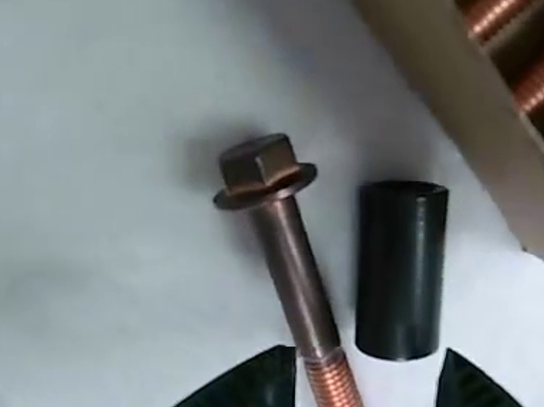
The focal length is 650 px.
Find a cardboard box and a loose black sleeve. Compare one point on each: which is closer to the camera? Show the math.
Cardboard box: at (520, 184), depth ≈ 10.5 cm
Loose black sleeve: at (405, 269), depth ≈ 12.7 cm
Depths: 10.5 < 12.7
Closer: cardboard box
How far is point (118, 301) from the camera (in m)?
0.14
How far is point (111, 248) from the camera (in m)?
0.13
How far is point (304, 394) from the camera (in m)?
0.15
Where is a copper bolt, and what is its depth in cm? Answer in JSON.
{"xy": [292, 285], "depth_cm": 12.8}
